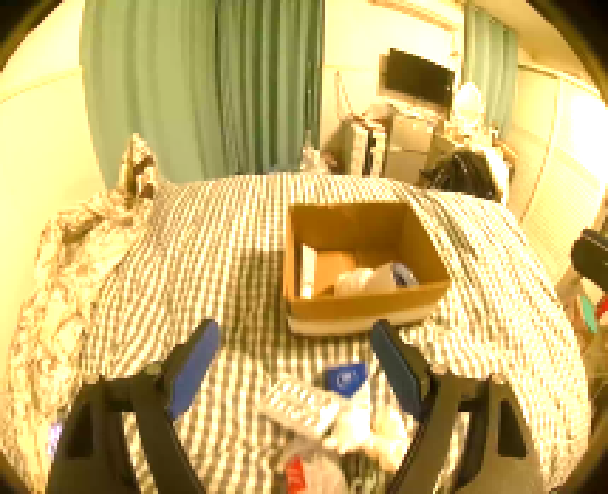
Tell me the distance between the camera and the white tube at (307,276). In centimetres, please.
Approximately 37.3 centimetres.
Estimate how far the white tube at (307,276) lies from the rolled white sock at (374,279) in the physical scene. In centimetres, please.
Approximately 11.4 centimetres.
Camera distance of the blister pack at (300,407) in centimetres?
Approximately 24.0 centimetres.
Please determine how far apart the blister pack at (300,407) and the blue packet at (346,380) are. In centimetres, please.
Approximately 6.7 centimetres.
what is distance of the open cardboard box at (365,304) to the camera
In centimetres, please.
Approximately 26.6 centimetres.
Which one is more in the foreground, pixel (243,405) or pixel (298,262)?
Pixel (243,405).
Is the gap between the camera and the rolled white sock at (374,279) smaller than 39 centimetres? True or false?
True.
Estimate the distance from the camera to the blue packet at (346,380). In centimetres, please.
Approximately 26.4 centimetres.
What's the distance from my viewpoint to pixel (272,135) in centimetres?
Approximately 187.0 centimetres.
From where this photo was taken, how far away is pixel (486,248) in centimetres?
Approximately 45.0 centimetres.
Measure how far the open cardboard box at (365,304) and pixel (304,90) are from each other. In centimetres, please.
Approximately 193.0 centimetres.
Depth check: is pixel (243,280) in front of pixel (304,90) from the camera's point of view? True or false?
True.
